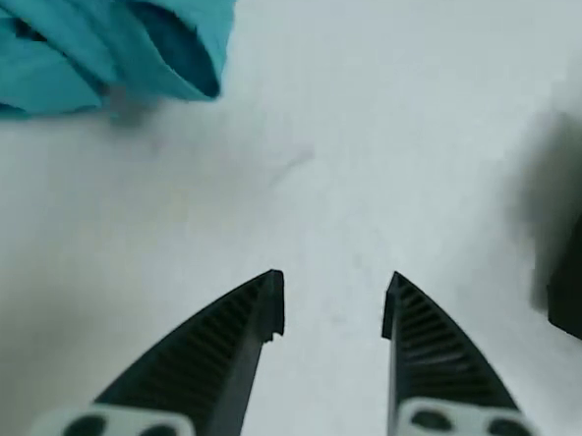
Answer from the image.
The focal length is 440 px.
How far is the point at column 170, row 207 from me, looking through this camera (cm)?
21.3 cm

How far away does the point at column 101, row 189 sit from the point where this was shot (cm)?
21.0 cm

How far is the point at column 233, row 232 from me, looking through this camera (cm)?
21.5 cm

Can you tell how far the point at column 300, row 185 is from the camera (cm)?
22.3 cm

